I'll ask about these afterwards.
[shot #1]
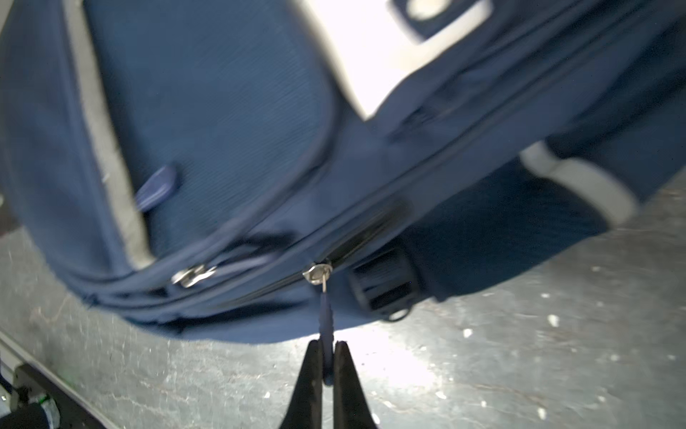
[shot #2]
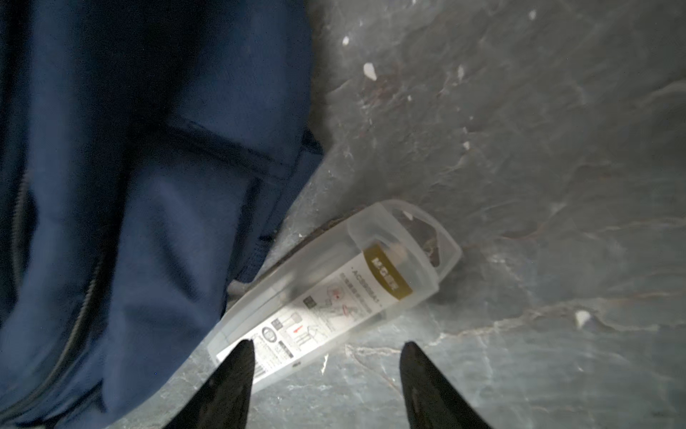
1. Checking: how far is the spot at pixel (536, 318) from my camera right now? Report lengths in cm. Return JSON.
{"answer_cm": 10.2}
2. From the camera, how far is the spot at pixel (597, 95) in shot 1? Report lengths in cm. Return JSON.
{"answer_cm": 9.0}
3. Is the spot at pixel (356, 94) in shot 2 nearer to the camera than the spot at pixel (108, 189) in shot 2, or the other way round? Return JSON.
{"answer": "spot at pixel (108, 189) in shot 2"}
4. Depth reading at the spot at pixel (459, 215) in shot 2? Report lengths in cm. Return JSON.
{"answer_cm": 10.0}
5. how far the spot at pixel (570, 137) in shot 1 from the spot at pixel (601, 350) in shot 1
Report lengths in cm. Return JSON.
{"answer_cm": 13.4}
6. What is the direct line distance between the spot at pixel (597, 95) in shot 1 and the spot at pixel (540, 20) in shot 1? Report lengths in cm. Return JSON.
{"answer_cm": 3.6}
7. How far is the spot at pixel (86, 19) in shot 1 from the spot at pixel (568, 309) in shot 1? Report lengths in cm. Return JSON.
{"answer_cm": 34.4}
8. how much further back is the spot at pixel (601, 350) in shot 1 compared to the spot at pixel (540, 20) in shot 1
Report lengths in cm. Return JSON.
{"answer_cm": 6.4}
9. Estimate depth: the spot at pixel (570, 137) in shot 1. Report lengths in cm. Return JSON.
{"answer_cm": 9.9}
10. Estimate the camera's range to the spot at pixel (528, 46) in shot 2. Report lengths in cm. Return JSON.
{"answer_cm": 8.2}
